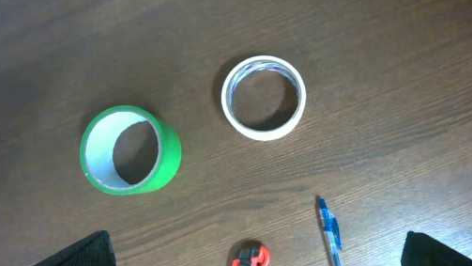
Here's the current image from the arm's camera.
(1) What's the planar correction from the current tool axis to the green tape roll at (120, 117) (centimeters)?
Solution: It's 15.1 centimeters to the left and 4.5 centimeters down in the gripper's frame.
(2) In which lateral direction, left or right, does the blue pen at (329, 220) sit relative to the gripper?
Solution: It's right for the blue pen at (329, 220).
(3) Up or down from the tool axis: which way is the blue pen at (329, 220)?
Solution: To aim directly at the blue pen at (329, 220), the end effector must shift, in its own frame, down.
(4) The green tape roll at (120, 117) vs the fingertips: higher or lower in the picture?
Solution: In the picture, the green tape roll at (120, 117) appears higher than the fingertips.
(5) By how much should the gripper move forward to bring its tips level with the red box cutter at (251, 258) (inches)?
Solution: Close to 6.4 inches.
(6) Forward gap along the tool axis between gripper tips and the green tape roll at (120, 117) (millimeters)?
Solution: Something like 230 millimeters.
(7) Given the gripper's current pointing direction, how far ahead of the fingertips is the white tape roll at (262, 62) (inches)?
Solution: Still 10.6 inches.
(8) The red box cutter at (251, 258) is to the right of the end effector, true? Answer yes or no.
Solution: no
